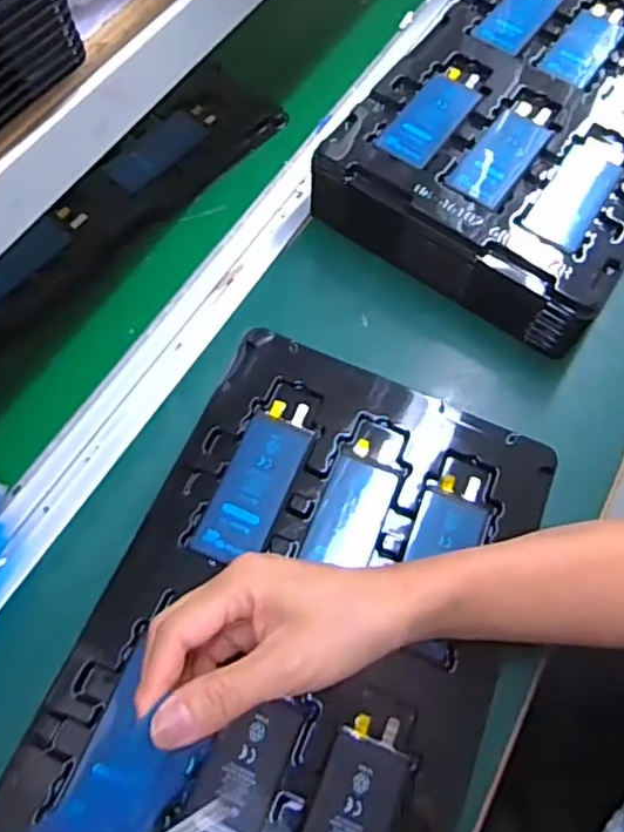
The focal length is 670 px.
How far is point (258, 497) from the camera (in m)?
0.434
